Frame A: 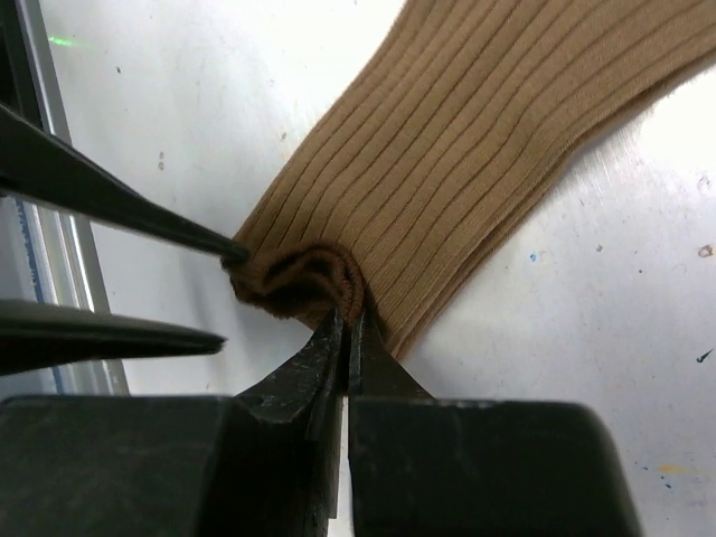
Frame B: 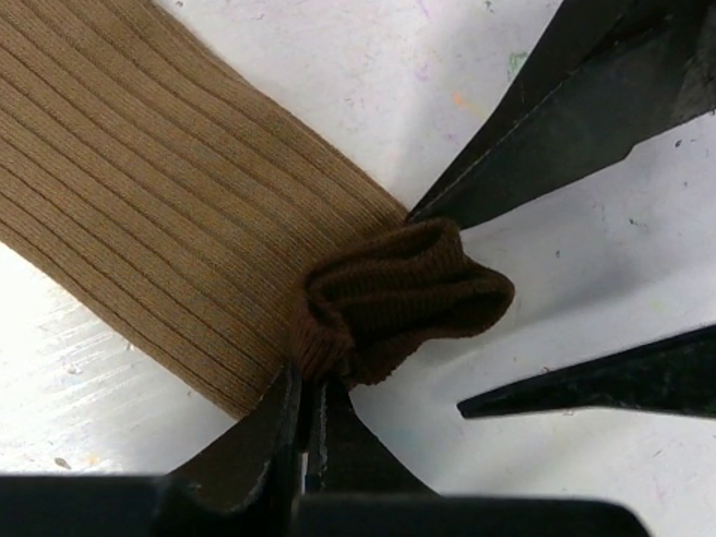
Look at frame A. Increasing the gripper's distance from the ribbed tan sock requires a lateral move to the left.
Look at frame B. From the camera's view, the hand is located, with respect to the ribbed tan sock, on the right.
